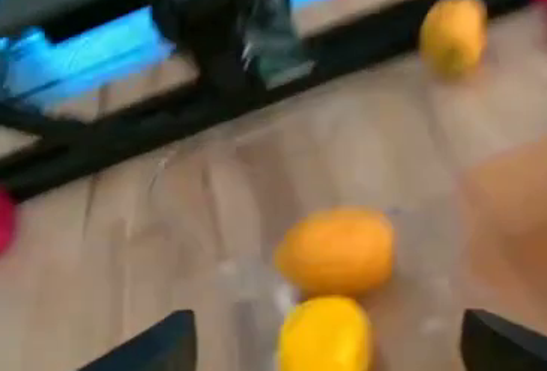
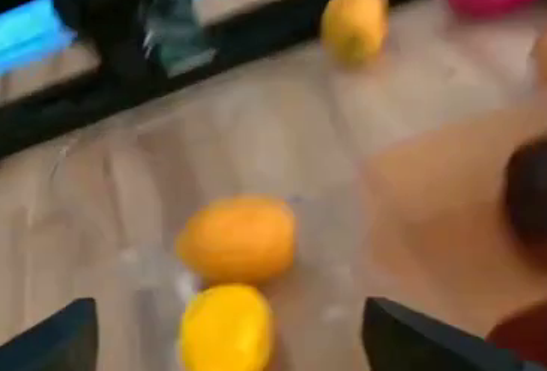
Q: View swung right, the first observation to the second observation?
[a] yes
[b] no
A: [a]
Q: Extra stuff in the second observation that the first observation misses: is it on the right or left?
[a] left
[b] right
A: [b]
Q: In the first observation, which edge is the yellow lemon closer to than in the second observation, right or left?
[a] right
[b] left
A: [a]
